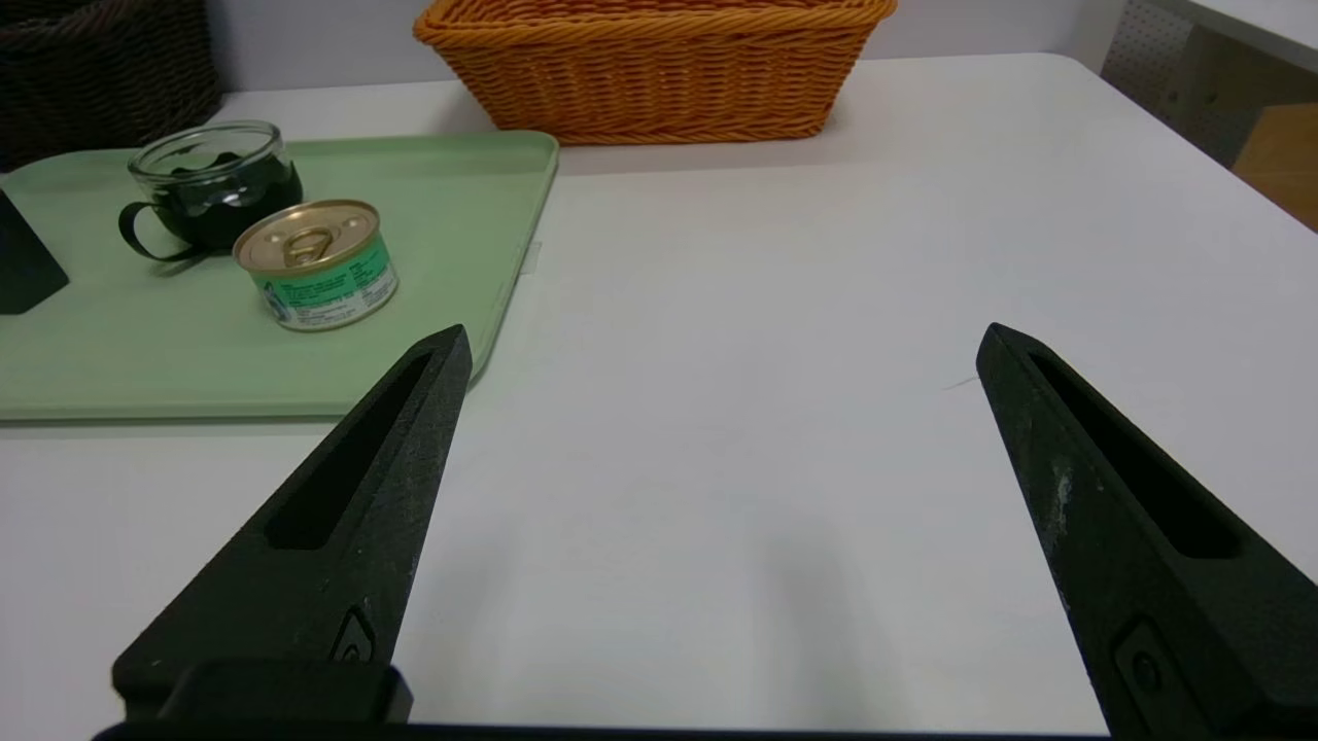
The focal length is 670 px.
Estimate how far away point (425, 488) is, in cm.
9.9
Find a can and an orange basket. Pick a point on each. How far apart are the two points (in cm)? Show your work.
Can: pixel (316, 265), depth ≈ 29.1 cm
Orange basket: pixel (649, 72), depth ≈ 40.9 cm
Offset across the image ≈ 19.8 cm
Depth offset = 40.9 - 29.1 = 11.8 cm
Straight-line distance = √(offset across the image² + depth offset²) = √(19.8² + 11.8²) = 23.0 cm
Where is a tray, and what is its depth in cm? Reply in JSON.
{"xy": [454, 207], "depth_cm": 39.9}
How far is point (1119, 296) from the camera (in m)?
0.303
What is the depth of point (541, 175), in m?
0.425
